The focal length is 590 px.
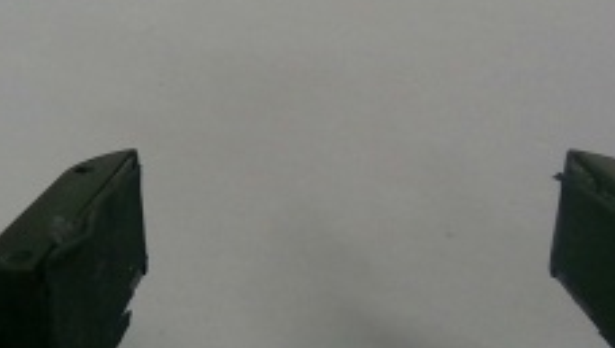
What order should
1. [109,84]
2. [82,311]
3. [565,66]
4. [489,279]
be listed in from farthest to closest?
[565,66]
[109,84]
[489,279]
[82,311]

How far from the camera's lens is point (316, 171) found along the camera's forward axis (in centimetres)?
16.1

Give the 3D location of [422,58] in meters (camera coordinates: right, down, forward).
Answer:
(0.036, -0.037, 0.186)

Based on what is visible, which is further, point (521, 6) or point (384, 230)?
point (521, 6)

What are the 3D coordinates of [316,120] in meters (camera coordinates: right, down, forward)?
(0.003, -0.016, 0.170)

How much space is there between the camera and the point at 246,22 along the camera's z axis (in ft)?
0.613

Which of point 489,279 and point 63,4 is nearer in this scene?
point 489,279

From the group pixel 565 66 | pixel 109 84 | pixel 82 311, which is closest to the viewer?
pixel 82 311

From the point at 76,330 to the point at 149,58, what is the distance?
118 millimetres

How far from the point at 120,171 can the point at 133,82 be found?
0.288ft

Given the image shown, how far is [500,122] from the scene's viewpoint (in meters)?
0.175

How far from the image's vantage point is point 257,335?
0.446 feet

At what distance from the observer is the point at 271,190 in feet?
0.511

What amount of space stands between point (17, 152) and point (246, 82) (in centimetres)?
6.6

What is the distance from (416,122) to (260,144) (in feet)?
0.152

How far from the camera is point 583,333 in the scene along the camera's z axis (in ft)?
0.471

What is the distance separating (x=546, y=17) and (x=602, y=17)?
21 millimetres

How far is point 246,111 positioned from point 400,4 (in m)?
0.069

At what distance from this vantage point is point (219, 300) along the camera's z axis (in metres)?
0.139

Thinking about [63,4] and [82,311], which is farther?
[63,4]

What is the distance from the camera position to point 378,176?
161mm

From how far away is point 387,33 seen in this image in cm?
19.0

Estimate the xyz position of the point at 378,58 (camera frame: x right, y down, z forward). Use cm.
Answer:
(2.2, -3.7, 18.4)
